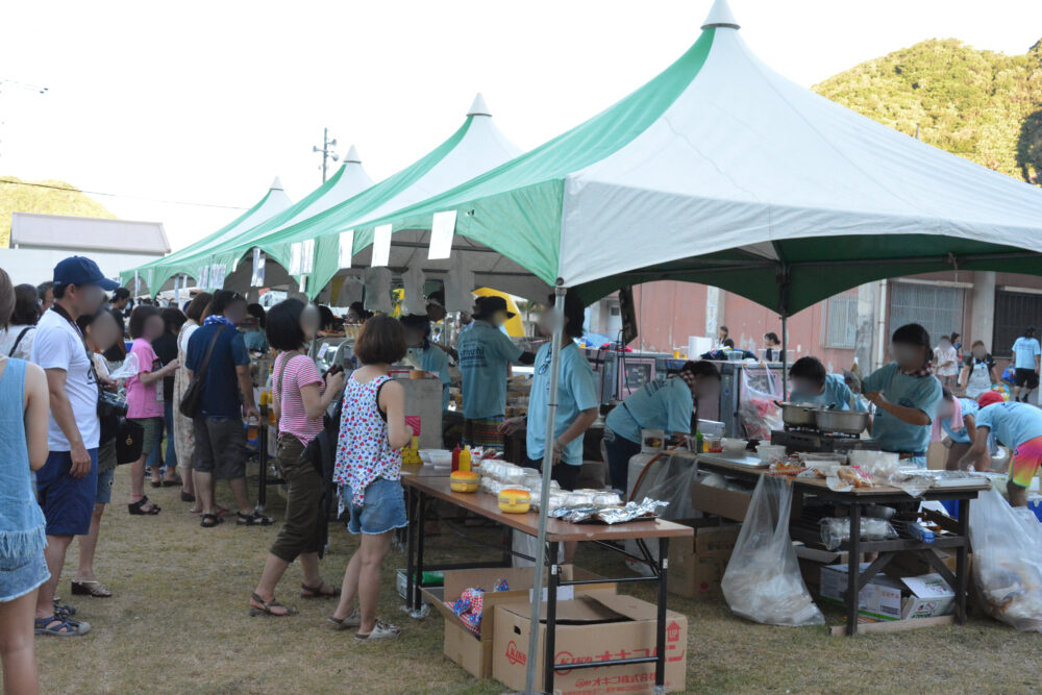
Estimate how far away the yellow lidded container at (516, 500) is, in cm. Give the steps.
Opposite edges: (497, 500), (530, 500)
Actual size: about 15.4 cm
Apparent size = 530 - 497 = 33 px
Focal length: about 890 px
Distance = focal length * actual size / apparent size = 890 * 15.4 / 33 = 415.3 cm
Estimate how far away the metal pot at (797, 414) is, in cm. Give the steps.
Opposite edges: (774, 403), (816, 408)
Actual size: about 29.3 cm
Apparent size = sqrt((816 - 774)^2 + (408 - 403)^2) = 42 px
Distance = focal length * actual size / apparent size = 890 * 29.3 / 42 = 620.9 cm
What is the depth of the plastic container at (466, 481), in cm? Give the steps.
Opposite edges: (449, 481), (479, 481)
Actual size: about 15.8 cm
Apparent size = 479 - 449 = 30 px
Distance = focal length * actual size / apparent size = 890 * 15.8 / 30 = 468.7 cm
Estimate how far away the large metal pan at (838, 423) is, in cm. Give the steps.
Opposite edges: (815, 420), (867, 424)
Actual size: about 34.5 cm
Apparent size = sqrt((867 - 815)^2 + (424 - 420)^2) = 52 px
Distance = focal length * actual size / apparent size = 890 * 34.5 / 52 = 590.5 cm
